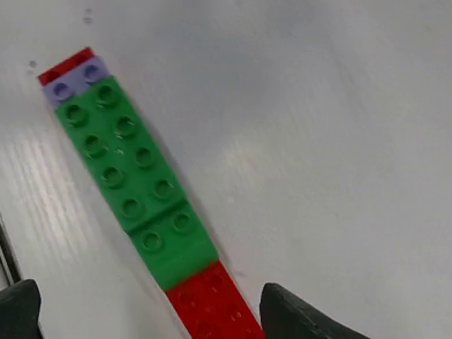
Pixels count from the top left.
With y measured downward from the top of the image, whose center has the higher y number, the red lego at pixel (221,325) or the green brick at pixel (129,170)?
the red lego
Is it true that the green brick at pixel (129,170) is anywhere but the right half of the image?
yes
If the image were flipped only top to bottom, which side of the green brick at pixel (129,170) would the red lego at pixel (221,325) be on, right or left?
right
